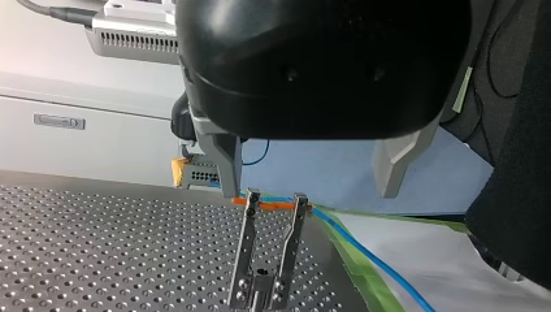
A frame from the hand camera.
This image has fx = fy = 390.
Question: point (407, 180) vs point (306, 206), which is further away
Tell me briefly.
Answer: It's point (407, 180).

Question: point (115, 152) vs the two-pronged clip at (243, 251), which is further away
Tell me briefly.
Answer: It's point (115, 152).

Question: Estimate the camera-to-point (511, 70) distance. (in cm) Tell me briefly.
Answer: It's about 96.5cm away.

